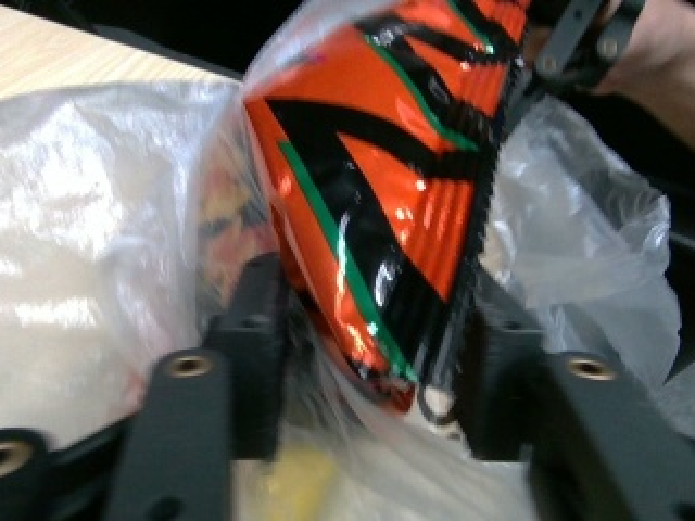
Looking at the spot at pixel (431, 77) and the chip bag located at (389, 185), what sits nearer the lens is the chip bag located at (389, 185).
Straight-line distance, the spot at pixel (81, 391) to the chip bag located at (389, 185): 19 centimeters.
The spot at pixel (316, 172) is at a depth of 9 centimeters.
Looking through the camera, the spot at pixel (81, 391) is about 21 centimeters away.
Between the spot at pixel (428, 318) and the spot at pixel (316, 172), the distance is 3 centimeters.
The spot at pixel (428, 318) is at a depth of 9 centimeters.
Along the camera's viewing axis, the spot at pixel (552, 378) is 7 centimeters out.
